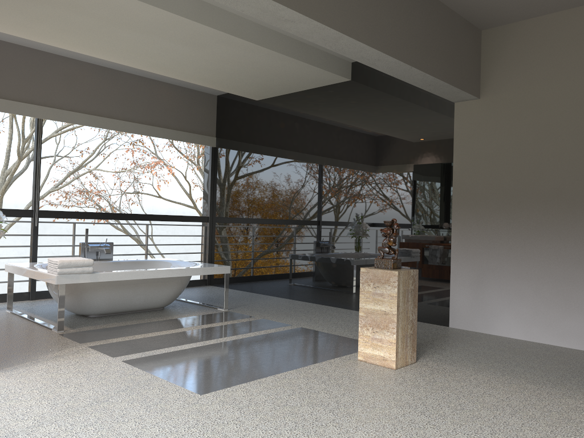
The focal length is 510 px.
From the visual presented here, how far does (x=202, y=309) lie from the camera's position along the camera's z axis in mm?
5750

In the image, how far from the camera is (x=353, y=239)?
606 cm

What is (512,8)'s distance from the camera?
454cm

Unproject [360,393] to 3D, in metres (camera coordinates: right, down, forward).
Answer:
(0.41, 1.08, 3.05)

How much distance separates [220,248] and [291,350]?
3.96m

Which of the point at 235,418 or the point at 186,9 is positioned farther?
the point at 186,9

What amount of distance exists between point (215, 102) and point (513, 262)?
510cm

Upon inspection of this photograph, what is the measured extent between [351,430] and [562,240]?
3013 mm

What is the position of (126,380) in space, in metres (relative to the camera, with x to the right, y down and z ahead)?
(-1.04, 1.04, 3.16)

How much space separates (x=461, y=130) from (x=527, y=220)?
1.13 m

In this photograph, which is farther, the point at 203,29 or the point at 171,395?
the point at 203,29

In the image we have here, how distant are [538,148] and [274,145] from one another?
350cm

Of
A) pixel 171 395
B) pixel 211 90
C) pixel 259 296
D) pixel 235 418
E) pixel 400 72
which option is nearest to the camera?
pixel 235 418

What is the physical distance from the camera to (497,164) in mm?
4905

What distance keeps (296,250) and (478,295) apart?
2490 mm

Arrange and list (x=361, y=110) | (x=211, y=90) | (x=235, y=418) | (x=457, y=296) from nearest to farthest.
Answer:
(x=235, y=418) < (x=457, y=296) < (x=361, y=110) < (x=211, y=90)

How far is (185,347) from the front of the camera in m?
4.03

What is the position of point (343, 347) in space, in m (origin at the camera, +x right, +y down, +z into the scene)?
(0.43, 1.11, 4.19)

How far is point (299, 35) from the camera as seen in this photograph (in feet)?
11.5

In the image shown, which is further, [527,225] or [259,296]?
[259,296]

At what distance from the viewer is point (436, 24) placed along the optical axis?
4.39 metres

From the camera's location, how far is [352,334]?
470 cm

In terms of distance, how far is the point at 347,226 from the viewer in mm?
6129
